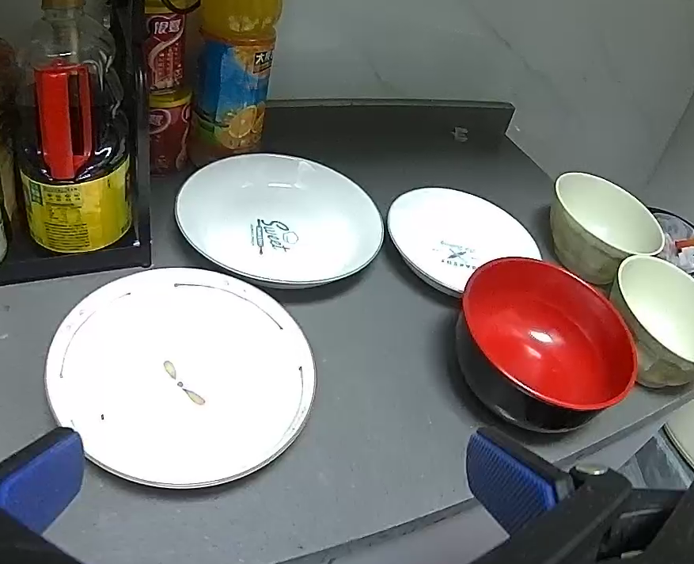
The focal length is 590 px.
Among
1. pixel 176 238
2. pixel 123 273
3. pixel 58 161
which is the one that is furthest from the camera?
pixel 176 238

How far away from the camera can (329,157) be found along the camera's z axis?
0.72m

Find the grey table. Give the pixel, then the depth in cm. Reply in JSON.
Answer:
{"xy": [387, 461], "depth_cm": 43.3}

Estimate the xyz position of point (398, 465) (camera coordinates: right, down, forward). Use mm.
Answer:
(41, 138, 432)

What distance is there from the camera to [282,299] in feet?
1.74

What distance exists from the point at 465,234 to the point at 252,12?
1.079 ft

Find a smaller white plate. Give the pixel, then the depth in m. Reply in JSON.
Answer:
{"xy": [458, 235], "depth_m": 0.651}

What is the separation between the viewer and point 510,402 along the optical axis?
1.413 ft

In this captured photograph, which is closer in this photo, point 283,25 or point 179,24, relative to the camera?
point 179,24

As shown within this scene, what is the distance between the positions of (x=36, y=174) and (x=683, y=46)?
1128mm

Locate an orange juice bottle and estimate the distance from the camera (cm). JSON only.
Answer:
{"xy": [240, 41], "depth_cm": 53.7}

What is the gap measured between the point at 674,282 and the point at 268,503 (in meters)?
0.49

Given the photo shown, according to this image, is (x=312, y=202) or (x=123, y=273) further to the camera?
(x=312, y=202)

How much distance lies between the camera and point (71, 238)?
46.5cm

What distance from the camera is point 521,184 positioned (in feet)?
2.60

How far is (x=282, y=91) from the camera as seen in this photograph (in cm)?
70.2

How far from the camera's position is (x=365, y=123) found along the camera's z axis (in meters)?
0.77

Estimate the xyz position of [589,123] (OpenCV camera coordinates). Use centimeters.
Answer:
(45.2, -28.9, 99.8)

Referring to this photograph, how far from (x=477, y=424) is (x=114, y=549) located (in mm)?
300

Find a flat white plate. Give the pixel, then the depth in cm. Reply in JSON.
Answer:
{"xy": [181, 378], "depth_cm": 43.7}

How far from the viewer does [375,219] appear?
591mm
